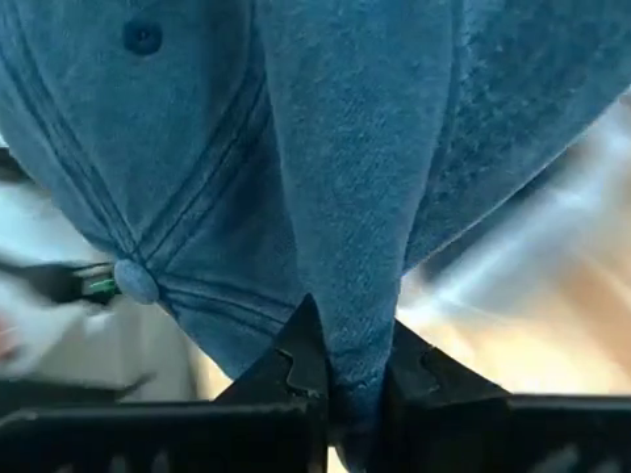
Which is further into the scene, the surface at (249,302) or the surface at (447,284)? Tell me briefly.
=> The surface at (447,284).
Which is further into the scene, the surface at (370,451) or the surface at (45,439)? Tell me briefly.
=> The surface at (370,451).
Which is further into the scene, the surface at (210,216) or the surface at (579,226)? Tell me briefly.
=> The surface at (579,226).
